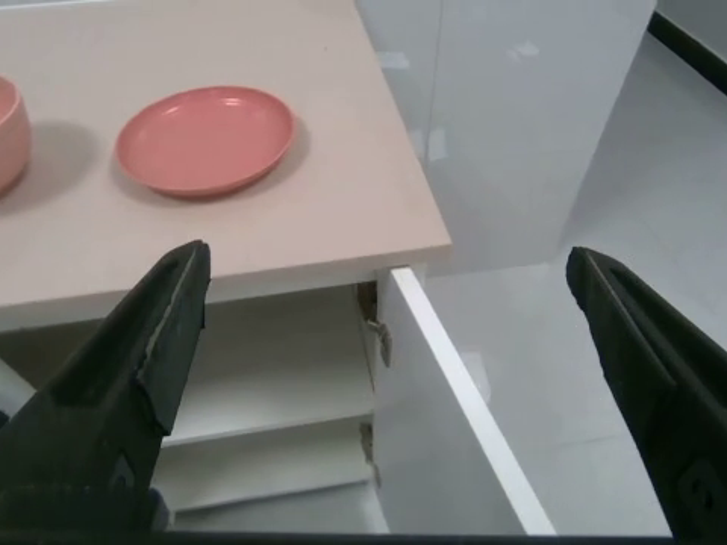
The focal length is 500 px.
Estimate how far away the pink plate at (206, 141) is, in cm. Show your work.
Actual size ≈ 16.3 cm
Edges: (117, 141), (290, 141)
Size in pixels = 290 − 117 = 173 px
Depth = focal length × actual size / size in pixels = 500 × 16.3 / 173 = 47.1 cm
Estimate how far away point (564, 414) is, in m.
1.121
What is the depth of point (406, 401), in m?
0.503
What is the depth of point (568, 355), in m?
1.208
